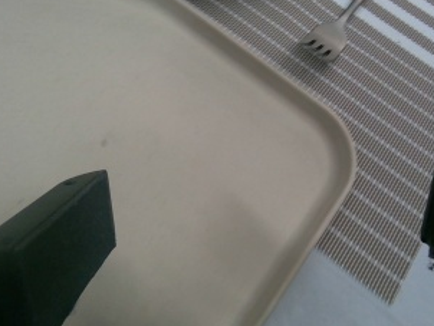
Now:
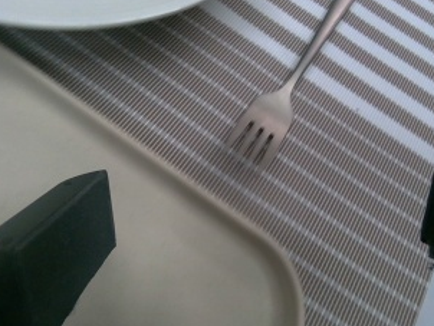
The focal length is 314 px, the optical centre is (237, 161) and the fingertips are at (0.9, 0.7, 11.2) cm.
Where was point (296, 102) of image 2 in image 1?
[349, 32]
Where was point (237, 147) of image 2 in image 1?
[303, 57]
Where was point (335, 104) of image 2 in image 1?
[380, 36]
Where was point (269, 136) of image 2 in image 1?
[327, 52]
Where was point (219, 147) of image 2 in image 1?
[289, 56]
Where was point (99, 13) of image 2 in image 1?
out of view
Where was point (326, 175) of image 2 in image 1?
[373, 86]
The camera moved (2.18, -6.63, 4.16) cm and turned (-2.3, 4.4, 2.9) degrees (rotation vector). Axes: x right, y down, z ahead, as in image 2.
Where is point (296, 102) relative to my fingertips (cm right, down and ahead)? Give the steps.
Same point in image 1: (349, 32)
Lens distortion: small
Without the rotation = (349, 32) rotated by (2.3, -4.4, -2.9) degrees = (317, 15)
Parallax in y = 15 - 102 = -87 px
Pixels from centre = 15 - 161 = -146 px
Depth = (focal length * move down - pixels from centre * move ahead) / parallax = (314 * (-6.63) - (-146) * 4.16) / (-87) = (-2081.82 - (-607.36)) / (-87) = -1474.46 / (-87) = 16.9 cm
Right of the camera = (x - centre x) * depth / focal length = (296 - 237) * 16.9 / 314 = 3.2 cm
Down from the camera = (y - centre y) * depth / focal length = (102 - 161) * 16.9 / 314 = -3.2 cm
From the fingertips = (right, down, depth) - fingertips = (3.2, -3.2, 16.9) - (0.9, 0.7, 11.2) = (2.3, -3.9, 5.7) cm
Would closing now pinch that exact spot? no
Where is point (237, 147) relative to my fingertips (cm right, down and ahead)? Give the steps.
Same point in image 1: (303, 57)
Lens distortion: small
Without the rotation = (303, 57) rotated by (2.3, -4.4, -2.9) degrees = (273, 42)
Parallax in y = 42 - 147 = -105 px
Pixels from centre = 42 - 161 = -119 px
Depth = (focal length * move down - pixels from centre * move ahead) / parallax = (314 * (-6.63) - (-119) * 4.16) / (-105) = (-2081.82 - (-495.04)) / (-105) = -1586.78 / (-105) = 15.1 cm
Right of the camera = (x - centre x) * depth / focal length = (237 - 237) * 15.1 / 314 = 0.0 cm
Down from the camera = (y - centre y) * depth / focal length = (147 - 161) * 15.1 / 314 = -0.7 cm
From the fingertips = (right, down, depth) - fingertips = (0.0, -0.7, 15.1) - (0.9, 0.7, 11.2) = (-0.9, -1.4, 3.9) cm
Would closing now pinch that exact spot? no
